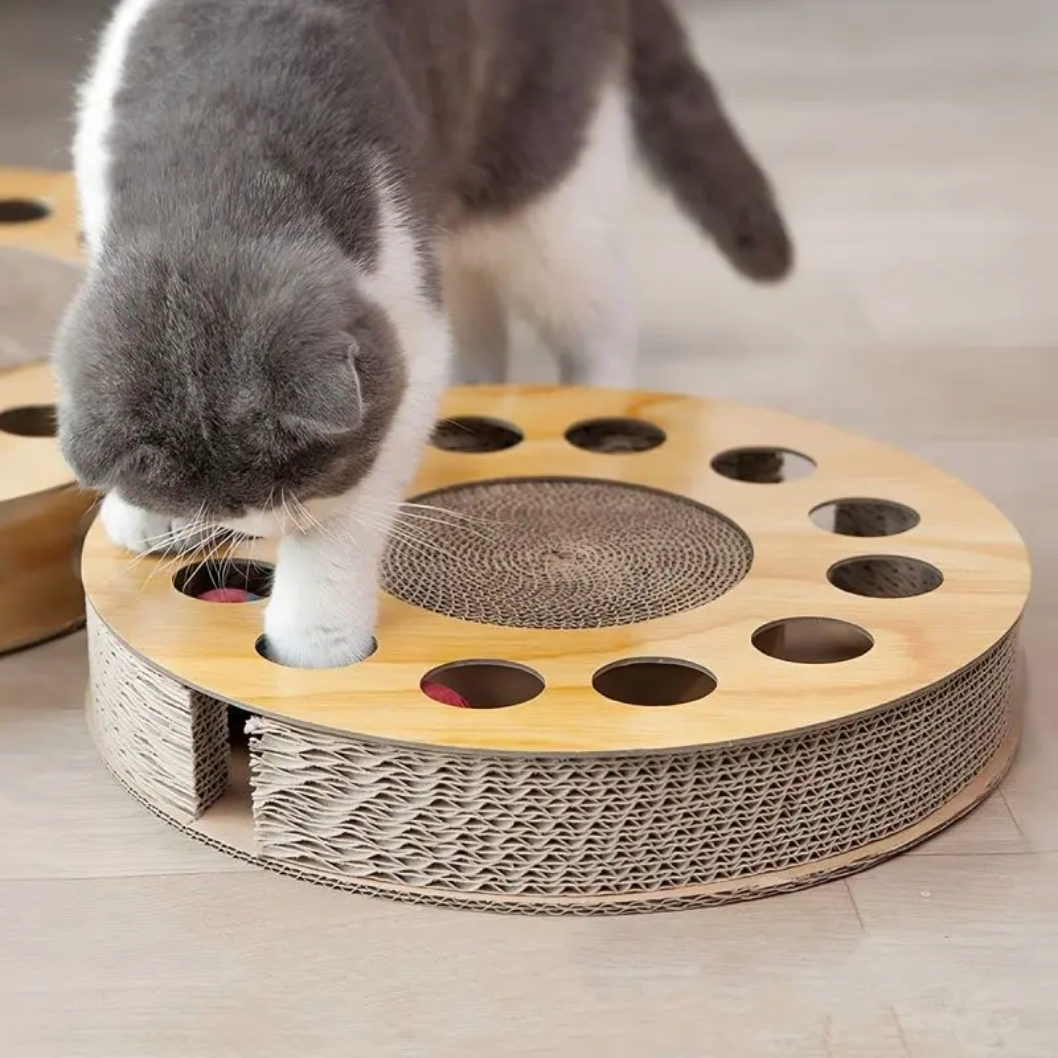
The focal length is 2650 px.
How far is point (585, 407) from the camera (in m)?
1.085
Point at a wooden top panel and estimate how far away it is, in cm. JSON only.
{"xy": [692, 632], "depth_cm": 90.7}
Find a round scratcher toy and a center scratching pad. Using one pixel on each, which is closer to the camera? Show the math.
Round scratcher toy: pixel (593, 665), depth ≈ 88.7 cm
Center scratching pad: pixel (564, 554), depth ≈ 98.5 cm
Compare the depths: 88.7 < 98.5
Answer: round scratcher toy
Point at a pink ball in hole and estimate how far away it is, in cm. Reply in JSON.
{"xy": [228, 595], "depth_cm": 96.2}
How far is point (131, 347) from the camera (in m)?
0.800
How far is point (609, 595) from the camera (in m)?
0.949
